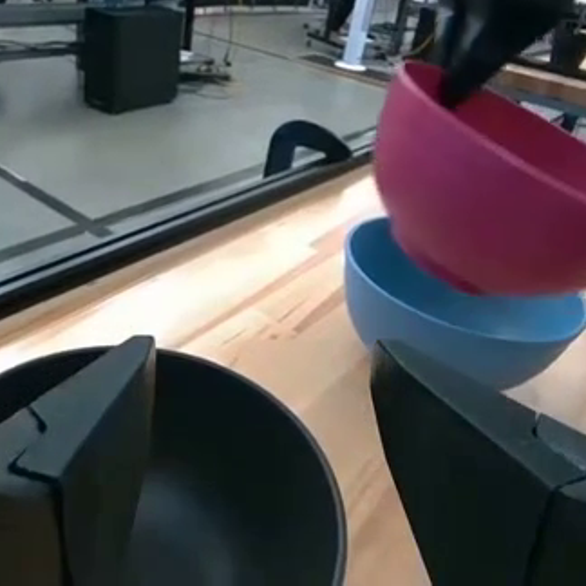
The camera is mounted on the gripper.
Q1. Are my fingertips within 0.1 m of the blue bowl @ (483, 351)?
A1. no

Q2. In the image from the wrist camera, what shift lines the gripper up on the black round bowl @ (239, 523) (m)?
A2. left by 0.002 / down by 0.136

Q3. Is the red bowl @ (525, 217) less than 0.3 m away from the gripper tips or not?
A3. yes

Q4. Quick check: fingertips to the black round bowl @ (239, 523), along the approach axis, how far (m)?
A4. 0.103

